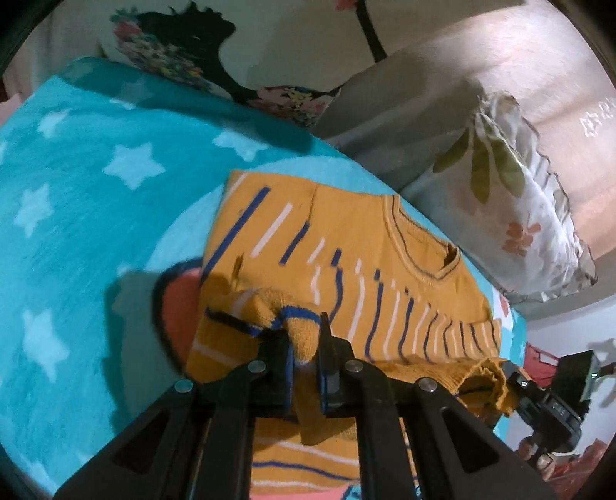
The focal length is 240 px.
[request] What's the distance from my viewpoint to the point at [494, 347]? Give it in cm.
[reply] 25.3
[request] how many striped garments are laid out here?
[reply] There is one striped garment.
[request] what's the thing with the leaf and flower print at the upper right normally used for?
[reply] It looks like a pillow or cushion, normally used for resting your head or leaning on.
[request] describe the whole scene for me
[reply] A mustard-yellow top with dark and white stripes is spread on a turquoise star-patterned fabric. A black gripper at the bottom is bunching up part of it, and another dark gripper is at the garment's right side. Light-coloured fabrics with floral prints lie behind it.
